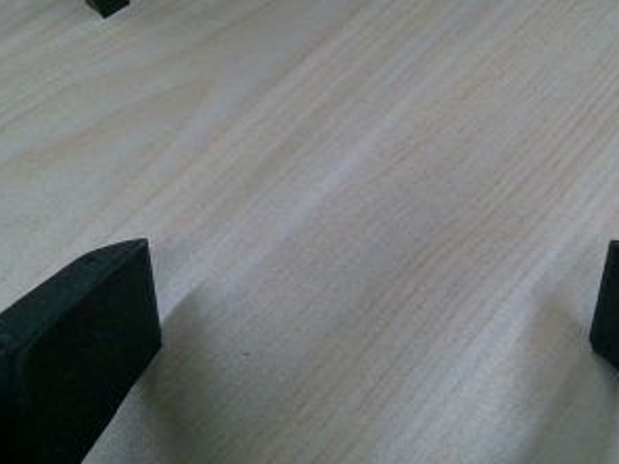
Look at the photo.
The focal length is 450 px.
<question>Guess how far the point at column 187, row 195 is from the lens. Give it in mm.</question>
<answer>159</answer>
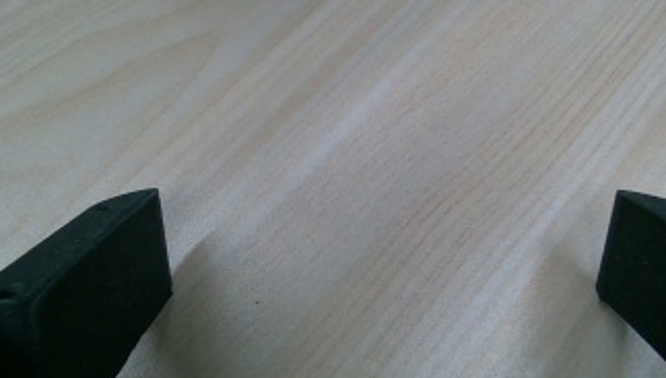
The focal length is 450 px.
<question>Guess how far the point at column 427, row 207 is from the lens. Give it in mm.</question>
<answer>147</answer>
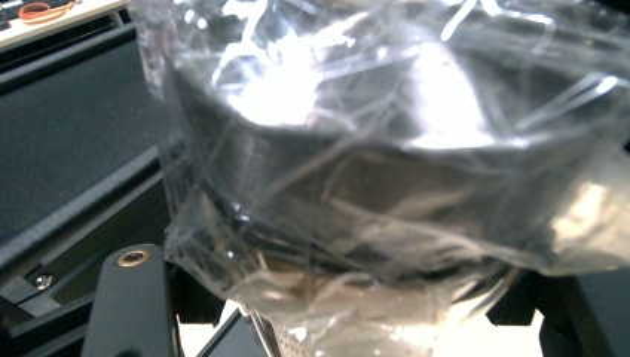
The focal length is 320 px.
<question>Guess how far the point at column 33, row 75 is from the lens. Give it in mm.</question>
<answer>146</answer>
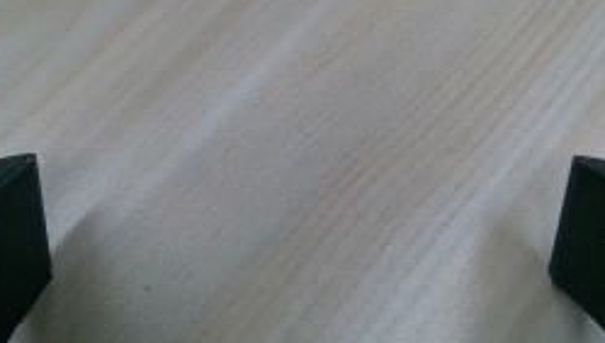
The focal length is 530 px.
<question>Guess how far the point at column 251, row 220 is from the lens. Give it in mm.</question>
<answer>141</answer>
